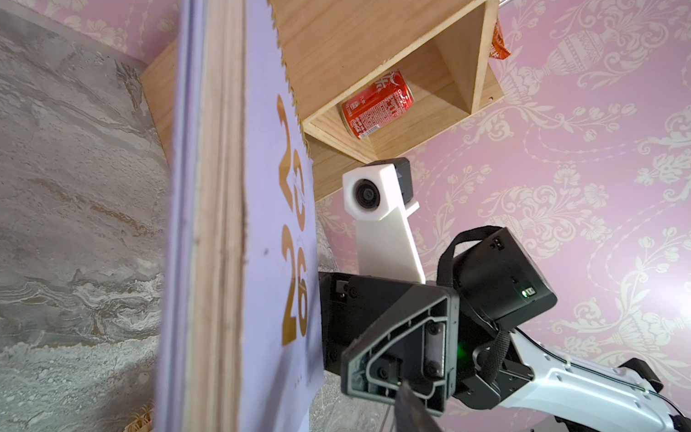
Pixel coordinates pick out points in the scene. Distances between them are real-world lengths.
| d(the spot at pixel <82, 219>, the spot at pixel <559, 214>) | 86.7 cm |
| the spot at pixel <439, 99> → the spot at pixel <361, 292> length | 56.8 cm |
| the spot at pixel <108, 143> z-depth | 35.4 cm |
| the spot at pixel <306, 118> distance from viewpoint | 35.3 cm |
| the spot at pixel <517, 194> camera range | 76.1 cm |
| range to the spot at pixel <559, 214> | 73.5 cm |
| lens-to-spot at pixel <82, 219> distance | 29.0 cm |
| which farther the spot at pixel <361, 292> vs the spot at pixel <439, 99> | the spot at pixel <439, 99> |
